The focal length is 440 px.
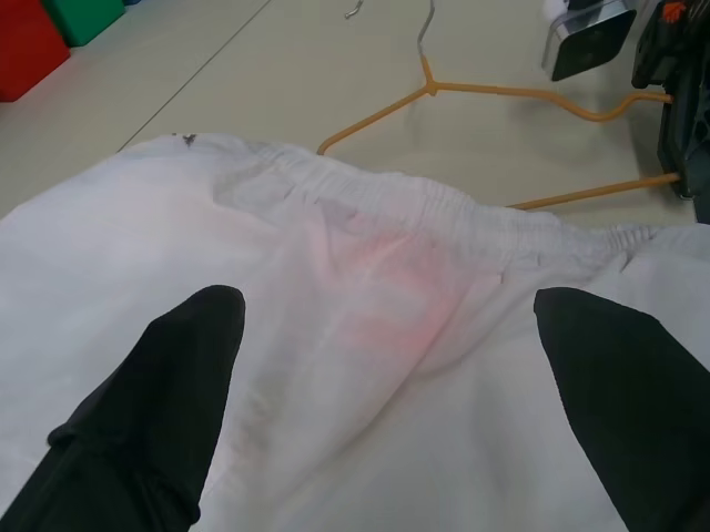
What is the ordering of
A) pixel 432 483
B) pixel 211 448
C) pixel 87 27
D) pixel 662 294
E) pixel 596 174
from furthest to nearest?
pixel 87 27 > pixel 596 174 > pixel 662 294 > pixel 432 483 > pixel 211 448

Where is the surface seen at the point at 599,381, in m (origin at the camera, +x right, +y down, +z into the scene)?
(0.043, 0.020, 0.077)

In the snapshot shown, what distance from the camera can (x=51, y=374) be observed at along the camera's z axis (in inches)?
6.92

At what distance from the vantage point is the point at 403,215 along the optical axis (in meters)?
0.222

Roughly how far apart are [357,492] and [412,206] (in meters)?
0.139

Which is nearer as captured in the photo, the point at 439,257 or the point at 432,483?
the point at 432,483

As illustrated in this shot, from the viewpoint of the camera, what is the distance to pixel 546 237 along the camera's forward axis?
205mm

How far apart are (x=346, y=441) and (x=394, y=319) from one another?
0.053 meters

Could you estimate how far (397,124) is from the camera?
11.80 inches

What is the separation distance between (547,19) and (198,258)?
23.2 centimetres

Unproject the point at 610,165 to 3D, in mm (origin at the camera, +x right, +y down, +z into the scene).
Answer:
(140, -56, 239)

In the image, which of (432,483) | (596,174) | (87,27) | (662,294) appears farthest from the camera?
(87,27)

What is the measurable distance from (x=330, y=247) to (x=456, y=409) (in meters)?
0.094

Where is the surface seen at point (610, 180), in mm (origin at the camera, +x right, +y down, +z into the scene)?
(136, -47, 232)

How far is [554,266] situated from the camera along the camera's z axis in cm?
19.3

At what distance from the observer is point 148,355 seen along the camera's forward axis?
0.225ft

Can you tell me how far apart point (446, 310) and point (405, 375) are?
3.4 centimetres

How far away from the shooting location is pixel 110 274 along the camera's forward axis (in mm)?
212

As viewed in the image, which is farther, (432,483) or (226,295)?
(432,483)

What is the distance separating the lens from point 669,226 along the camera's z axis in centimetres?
20.6

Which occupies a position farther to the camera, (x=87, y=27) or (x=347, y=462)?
(x=87, y=27)

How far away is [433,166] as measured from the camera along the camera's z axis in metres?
0.264

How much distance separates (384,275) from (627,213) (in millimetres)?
129
